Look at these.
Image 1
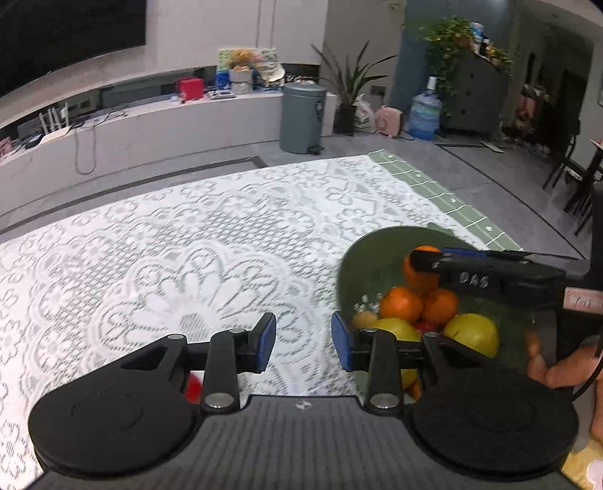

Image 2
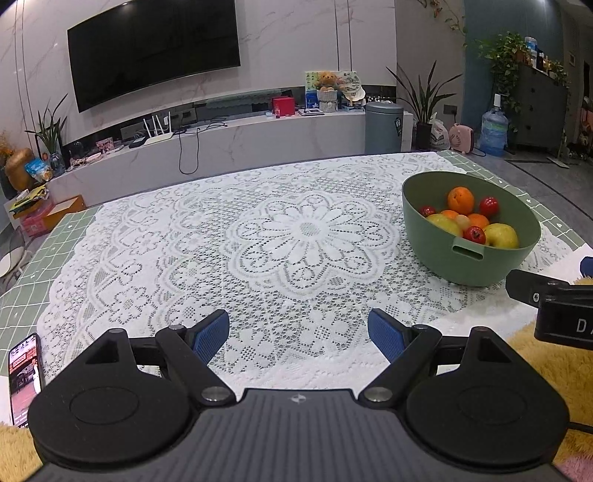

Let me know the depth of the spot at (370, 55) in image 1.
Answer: About 179.0 cm from the camera.
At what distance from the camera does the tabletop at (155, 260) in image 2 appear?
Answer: The tabletop at (155, 260) in image 2 sits about 36.9 cm away.
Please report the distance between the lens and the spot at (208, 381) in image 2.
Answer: That's 6.5 cm.
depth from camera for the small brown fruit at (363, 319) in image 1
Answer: Its depth is about 25.2 cm.
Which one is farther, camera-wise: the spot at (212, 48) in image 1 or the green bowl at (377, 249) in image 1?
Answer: The spot at (212, 48) in image 1 is further.
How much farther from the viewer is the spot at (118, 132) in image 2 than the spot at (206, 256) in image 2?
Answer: I'd say 125.2 cm.
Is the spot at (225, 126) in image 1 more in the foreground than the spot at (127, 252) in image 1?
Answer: No.
